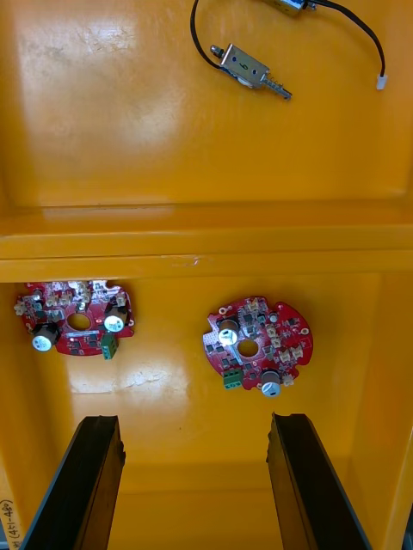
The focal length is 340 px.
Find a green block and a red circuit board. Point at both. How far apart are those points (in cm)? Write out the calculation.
Green block: pixel (230, 379), depth: about 29.5 cm
Red circuit board: pixel (288, 340), depth: about 28.1 cm
Gap in the image plane: about 6.0 cm
Depth gap = 29.5 - 28.1 = 1.4 cm
Total distance = sqrt(gap in the image plane^2 + depth gap^2) = sqrt(6.0^2 + 1.4^2) = 6.2 cm
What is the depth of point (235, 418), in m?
0.325
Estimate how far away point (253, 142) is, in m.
0.242
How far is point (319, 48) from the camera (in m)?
0.222
